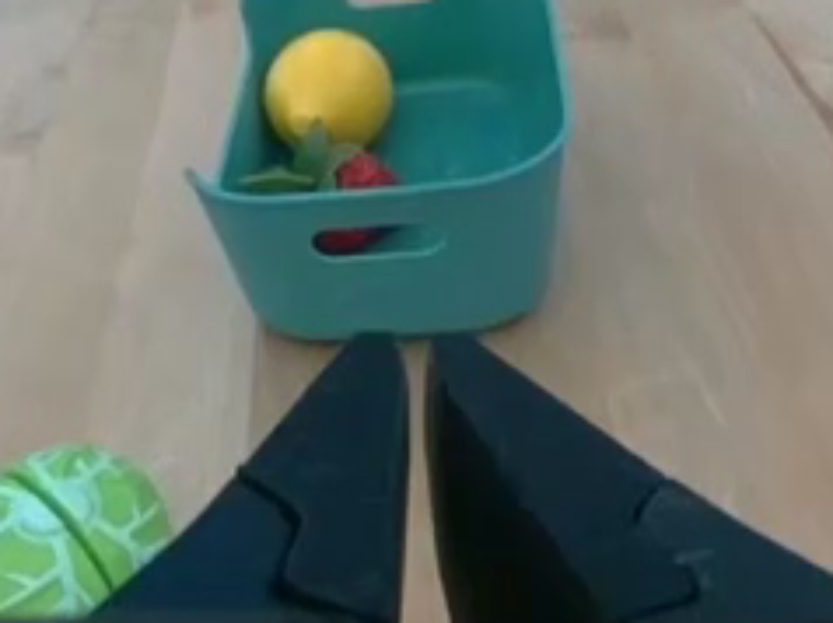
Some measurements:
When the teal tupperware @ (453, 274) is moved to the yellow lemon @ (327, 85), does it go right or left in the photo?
left
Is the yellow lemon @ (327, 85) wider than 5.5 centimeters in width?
no
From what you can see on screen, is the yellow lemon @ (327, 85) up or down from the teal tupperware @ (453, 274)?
up
